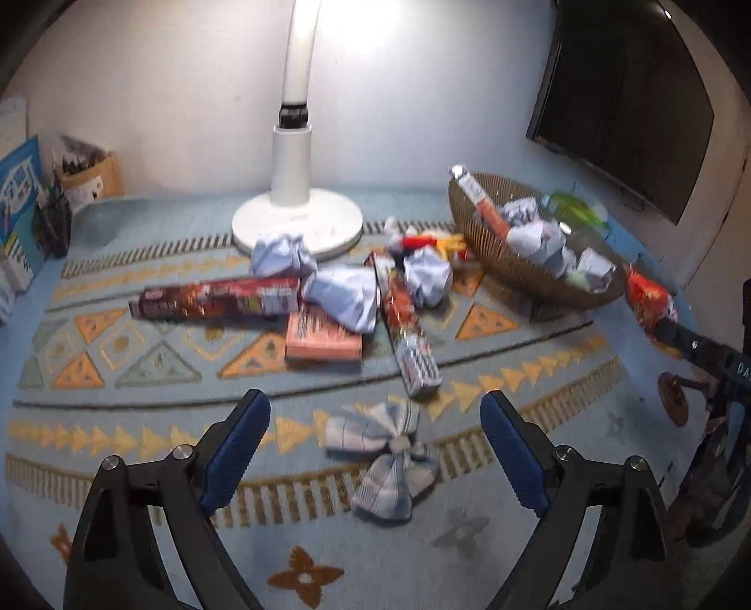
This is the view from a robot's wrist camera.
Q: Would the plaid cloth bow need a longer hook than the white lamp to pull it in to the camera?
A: no
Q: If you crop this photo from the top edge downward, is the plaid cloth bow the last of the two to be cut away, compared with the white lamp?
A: yes
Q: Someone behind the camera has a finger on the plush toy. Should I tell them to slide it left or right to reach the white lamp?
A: left
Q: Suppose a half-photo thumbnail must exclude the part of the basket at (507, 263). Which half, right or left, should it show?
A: left
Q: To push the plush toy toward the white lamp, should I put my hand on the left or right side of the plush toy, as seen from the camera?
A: right
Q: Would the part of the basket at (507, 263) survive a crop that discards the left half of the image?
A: yes
